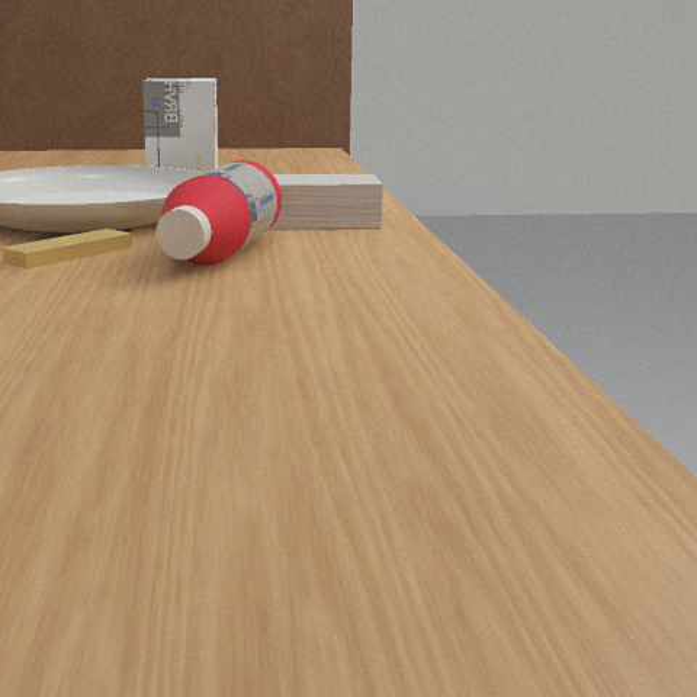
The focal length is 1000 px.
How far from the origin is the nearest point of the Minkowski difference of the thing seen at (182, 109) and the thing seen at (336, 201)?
129 mm
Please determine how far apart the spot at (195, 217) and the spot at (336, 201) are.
187 mm
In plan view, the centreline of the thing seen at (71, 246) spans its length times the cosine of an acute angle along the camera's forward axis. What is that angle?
38°
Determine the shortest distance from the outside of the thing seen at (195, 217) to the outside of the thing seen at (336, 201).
30 mm
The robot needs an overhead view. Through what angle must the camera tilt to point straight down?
73°
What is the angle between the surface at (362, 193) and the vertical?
0°
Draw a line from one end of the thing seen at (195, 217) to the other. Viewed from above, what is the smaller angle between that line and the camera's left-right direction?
79°
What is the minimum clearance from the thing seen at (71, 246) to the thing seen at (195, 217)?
39 mm
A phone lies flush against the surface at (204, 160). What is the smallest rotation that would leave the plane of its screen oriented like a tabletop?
90°
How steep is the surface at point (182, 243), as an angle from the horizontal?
90°
